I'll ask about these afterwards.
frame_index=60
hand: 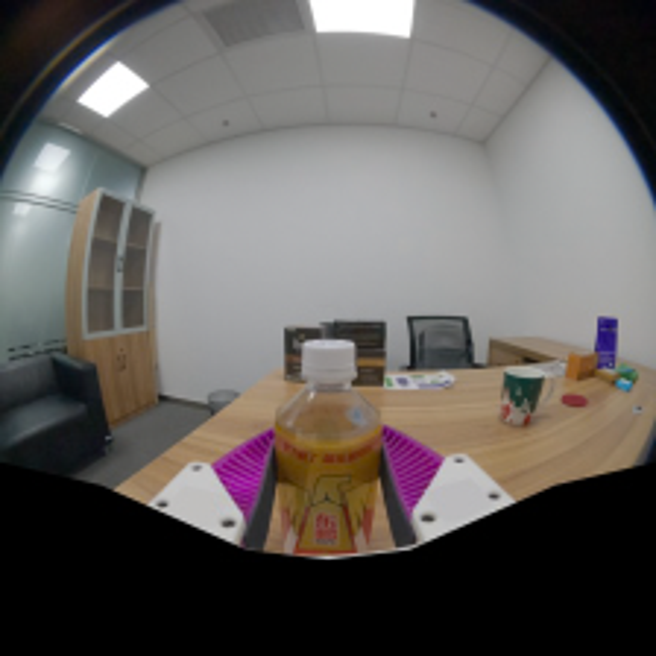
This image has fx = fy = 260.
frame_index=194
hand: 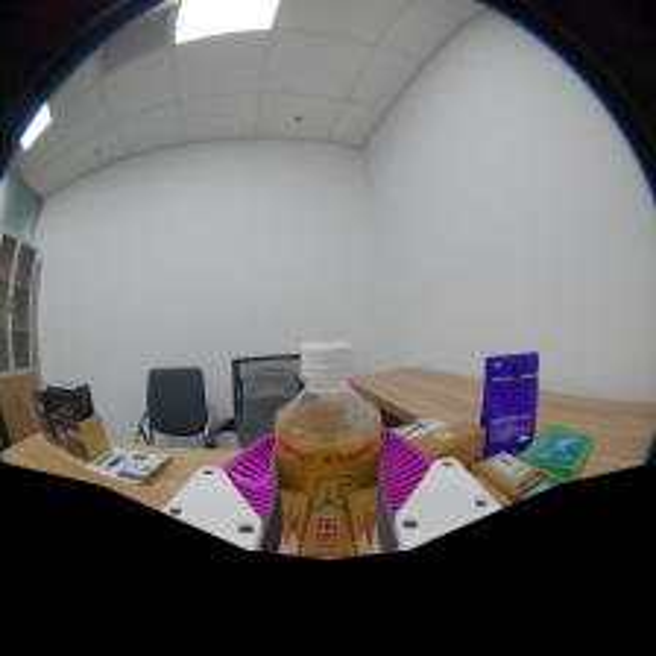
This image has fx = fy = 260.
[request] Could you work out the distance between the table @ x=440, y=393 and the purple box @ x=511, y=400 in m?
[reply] 0.49
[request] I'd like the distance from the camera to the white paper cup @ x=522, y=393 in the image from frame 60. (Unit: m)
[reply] 0.32
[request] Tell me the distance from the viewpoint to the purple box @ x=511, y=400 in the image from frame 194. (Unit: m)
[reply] 0.36
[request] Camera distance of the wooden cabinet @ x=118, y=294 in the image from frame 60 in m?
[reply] 1.49
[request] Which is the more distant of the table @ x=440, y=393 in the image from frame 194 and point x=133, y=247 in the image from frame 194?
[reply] point x=133, y=247 in the image from frame 194
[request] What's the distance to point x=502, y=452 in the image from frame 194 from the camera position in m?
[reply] 0.32
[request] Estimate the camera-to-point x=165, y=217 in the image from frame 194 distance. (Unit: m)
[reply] 1.39
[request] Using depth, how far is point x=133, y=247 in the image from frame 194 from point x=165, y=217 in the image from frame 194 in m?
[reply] 0.31
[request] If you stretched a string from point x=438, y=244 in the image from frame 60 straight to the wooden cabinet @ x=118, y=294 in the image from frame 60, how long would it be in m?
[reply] 2.54
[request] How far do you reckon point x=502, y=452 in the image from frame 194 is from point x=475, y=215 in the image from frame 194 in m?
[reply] 0.90
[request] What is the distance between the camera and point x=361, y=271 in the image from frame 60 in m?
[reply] 1.81
